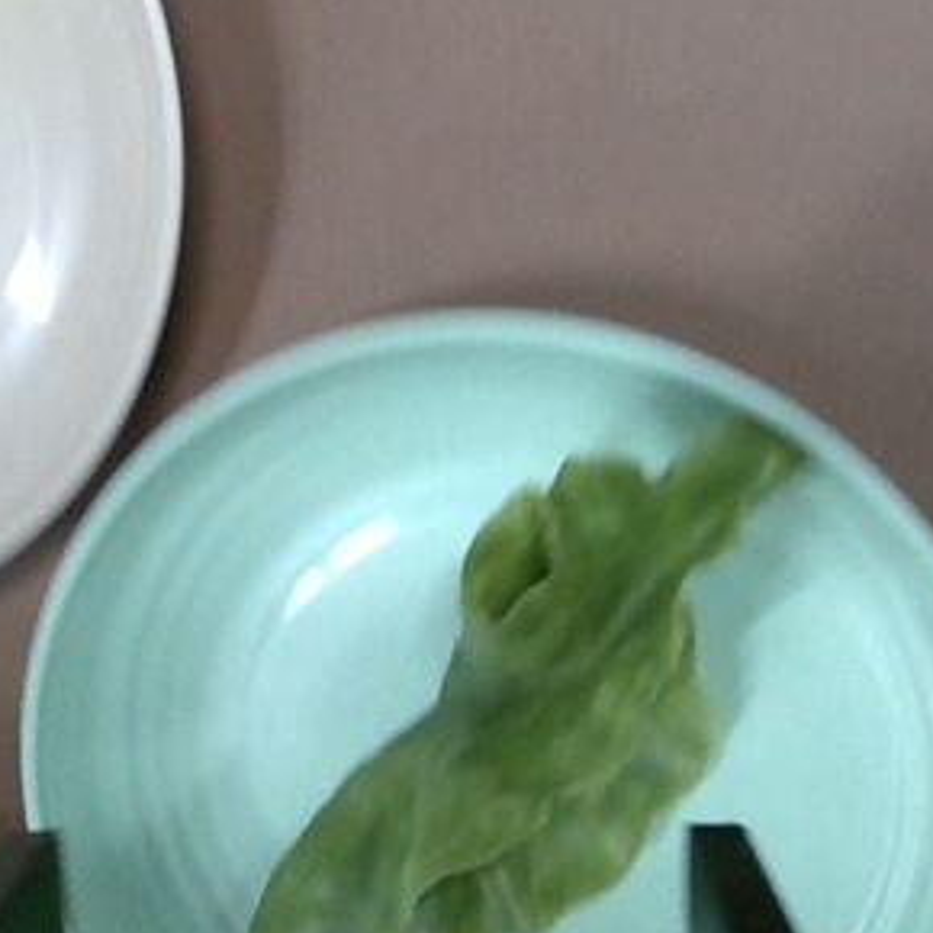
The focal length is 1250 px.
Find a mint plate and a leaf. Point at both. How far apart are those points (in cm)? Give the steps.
Mint plate: at (902, 693), depth ≈ 24.8 cm
Leaf: at (532, 725), depth ≈ 23.9 cm
Offset across the image ≈ 7.5 cm
Depth offset = 24.8 − 23.9 = 0.9 cm
Distance = √(offset across the image² + depth offset²) = √(7.5² + 0.9²) = 7.6 cm
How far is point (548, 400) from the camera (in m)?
0.246
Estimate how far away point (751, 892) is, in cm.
13.2
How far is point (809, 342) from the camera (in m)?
0.241
